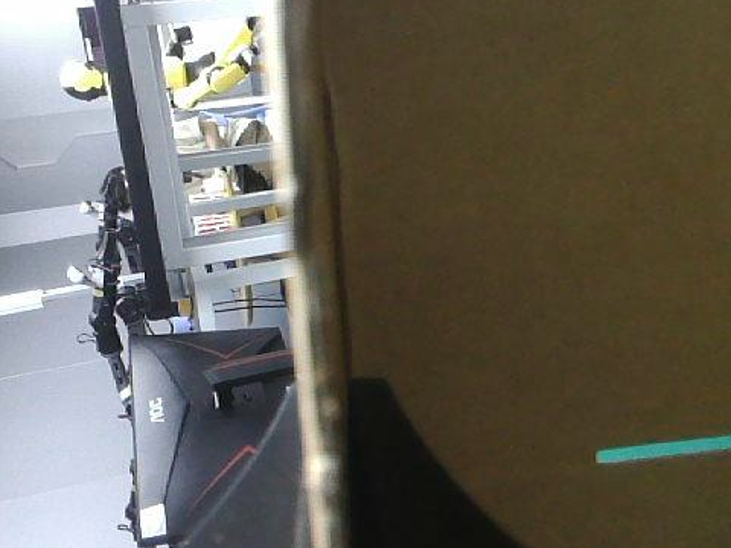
(1) How long would a straight line from the surface at (625, 159) to the surface at (153, 177) be? A rough figure will do. Write numbers in words.
Solution: Two hundred thirteen centimetres.
(2) From this vantage point, how far off is the surface at (124, 355)? A rough figure will do. Write numbers in words.
Solution: Two hundred fifty-four centimetres.
(3) Do you think the surface at (181, 337) or the surface at (302, 527) is closer to the camera?
Solution: The surface at (302, 527).
(4) Can you tell how far the surface at (153, 177) is from the camera? A rough figure will do. Write numbers in words.
Solution: Two hundred fifteen centimetres.
(5) How far apart, point to point, are the surface at (623, 140) and the surface at (181, 337)? A rough figure will do. Write numbers in words.
Solution: Two hundred twenty-six centimetres.
